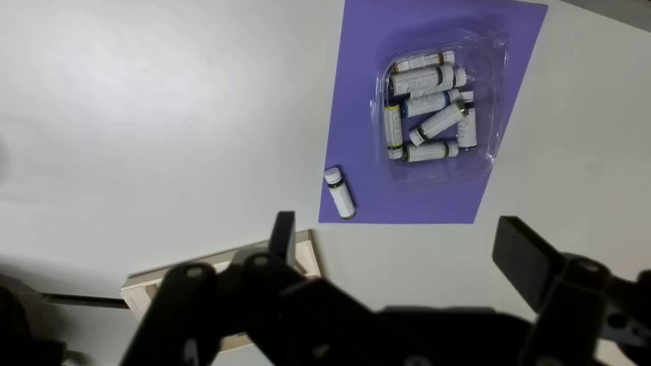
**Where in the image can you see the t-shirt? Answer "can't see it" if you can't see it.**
can't see it

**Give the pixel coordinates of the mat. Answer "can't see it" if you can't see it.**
(500, 152)

